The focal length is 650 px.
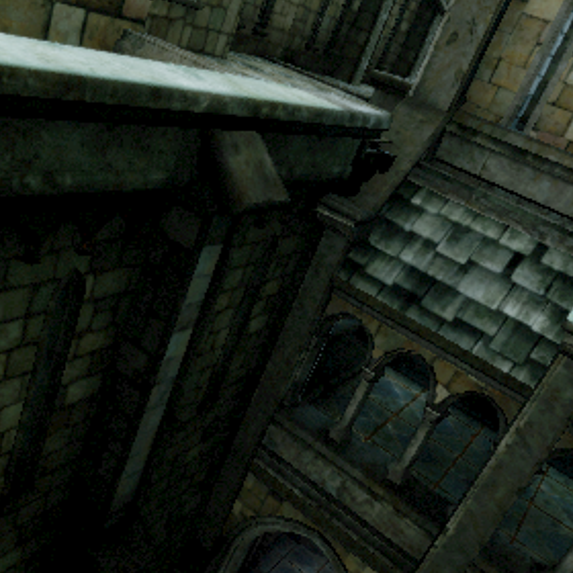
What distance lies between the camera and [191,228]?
221 inches

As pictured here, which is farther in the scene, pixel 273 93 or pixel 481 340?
pixel 481 340

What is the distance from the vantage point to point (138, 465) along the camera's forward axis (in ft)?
22.6

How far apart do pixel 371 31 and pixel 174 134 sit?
41.9 ft

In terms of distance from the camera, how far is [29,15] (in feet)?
25.1

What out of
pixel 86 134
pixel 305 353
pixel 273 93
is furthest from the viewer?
pixel 305 353

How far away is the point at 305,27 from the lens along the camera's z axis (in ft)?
49.3

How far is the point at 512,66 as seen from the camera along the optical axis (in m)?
8.85

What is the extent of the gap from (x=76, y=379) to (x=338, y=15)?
12.7 metres

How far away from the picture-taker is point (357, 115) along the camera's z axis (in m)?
7.25

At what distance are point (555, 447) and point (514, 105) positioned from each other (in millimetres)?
4288

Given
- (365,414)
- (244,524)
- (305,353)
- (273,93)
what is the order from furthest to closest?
(365,414) > (244,524) > (305,353) > (273,93)

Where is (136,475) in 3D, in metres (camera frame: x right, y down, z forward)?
(-1.68, 2.09, 6.97)

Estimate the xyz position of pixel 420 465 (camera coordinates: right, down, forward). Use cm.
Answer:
(227, 316, 1176)

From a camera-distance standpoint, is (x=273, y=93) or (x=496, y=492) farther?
(x=496, y=492)

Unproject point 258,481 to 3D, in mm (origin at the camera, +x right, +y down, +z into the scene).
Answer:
(-488, 3112, 10308)

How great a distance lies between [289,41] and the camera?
14759 millimetres

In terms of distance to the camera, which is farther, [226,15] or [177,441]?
[226,15]

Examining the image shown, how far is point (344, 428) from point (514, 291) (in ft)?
9.86

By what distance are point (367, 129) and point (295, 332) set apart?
2951mm

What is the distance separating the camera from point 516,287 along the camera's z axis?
333 inches

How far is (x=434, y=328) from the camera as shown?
8.36m

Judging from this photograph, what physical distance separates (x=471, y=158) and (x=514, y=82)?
1.04 metres
